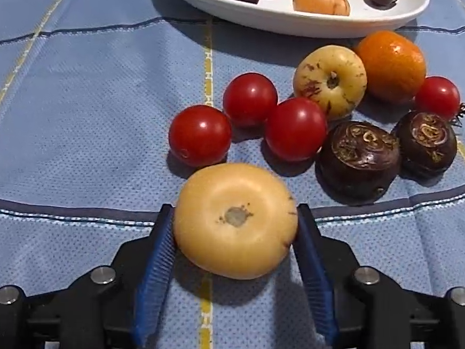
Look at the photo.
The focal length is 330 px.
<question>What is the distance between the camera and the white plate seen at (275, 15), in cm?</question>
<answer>Around 19.5 centimeters.</answer>
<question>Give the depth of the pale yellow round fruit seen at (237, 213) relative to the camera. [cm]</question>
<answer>Around 10.3 centimeters.</answer>
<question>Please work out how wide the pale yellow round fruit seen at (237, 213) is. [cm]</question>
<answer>Around 4.1 centimeters.</answer>
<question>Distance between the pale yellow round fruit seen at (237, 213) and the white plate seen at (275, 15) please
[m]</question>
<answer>Around 0.137 meters.</answer>
